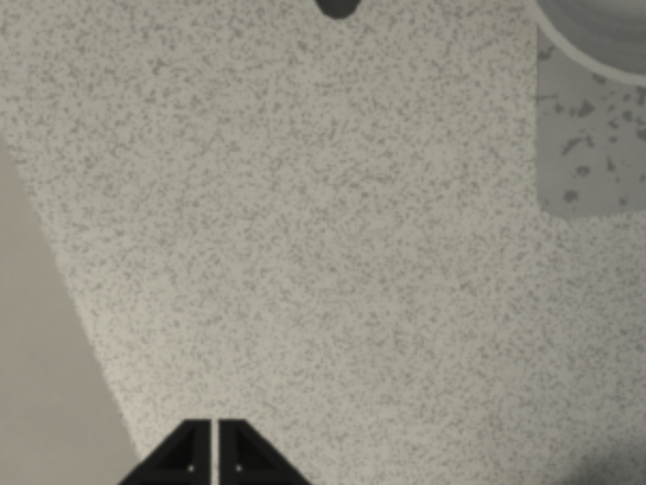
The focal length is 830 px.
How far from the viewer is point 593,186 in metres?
0.300

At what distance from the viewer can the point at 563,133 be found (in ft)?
0.957

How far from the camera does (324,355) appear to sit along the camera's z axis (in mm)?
308

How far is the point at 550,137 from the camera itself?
0.292m

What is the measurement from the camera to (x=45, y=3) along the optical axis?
255 mm

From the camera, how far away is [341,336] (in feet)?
1.004
